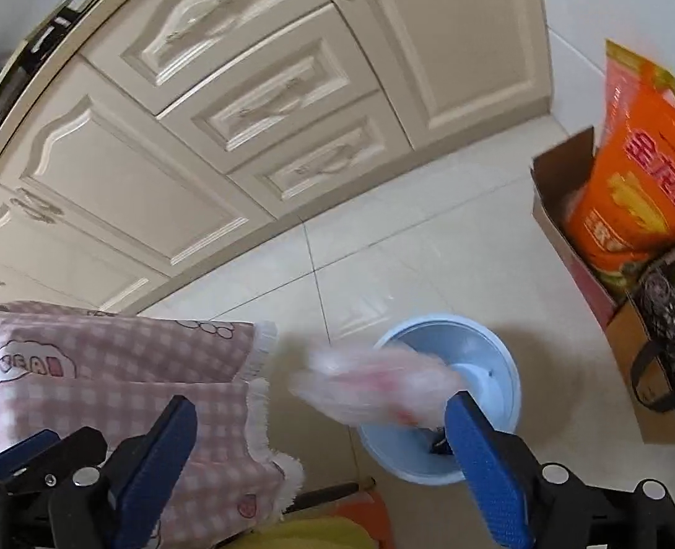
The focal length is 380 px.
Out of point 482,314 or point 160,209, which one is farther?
point 160,209

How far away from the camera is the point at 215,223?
98.3 cm

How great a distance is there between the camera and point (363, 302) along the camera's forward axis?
35.98 inches

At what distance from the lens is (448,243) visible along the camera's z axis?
0.88m

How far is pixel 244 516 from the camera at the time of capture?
1.026 feet

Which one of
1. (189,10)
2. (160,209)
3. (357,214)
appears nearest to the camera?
(189,10)

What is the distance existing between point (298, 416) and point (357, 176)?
613 mm

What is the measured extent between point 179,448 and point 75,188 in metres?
0.89

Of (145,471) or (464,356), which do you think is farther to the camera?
(464,356)

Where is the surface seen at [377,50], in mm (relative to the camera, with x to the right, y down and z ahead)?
(81, -434, 648)

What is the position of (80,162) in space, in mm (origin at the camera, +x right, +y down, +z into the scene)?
(-561, -256, 679)

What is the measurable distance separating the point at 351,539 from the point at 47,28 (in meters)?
1.27

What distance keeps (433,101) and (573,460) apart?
809mm

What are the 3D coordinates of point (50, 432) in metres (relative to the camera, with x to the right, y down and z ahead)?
(-0.169, 0.091, 0.164)

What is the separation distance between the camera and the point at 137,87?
58.8cm

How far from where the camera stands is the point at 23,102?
1.628 feet

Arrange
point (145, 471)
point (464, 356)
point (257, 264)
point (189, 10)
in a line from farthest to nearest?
point (257, 264) → point (464, 356) → point (189, 10) → point (145, 471)

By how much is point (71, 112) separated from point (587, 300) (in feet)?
3.62

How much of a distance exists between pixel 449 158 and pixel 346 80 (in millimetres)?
391

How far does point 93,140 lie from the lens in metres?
0.65

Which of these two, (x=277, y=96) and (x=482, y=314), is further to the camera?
(x=482, y=314)

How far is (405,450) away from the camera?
597 millimetres

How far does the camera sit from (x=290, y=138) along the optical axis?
79.9 cm
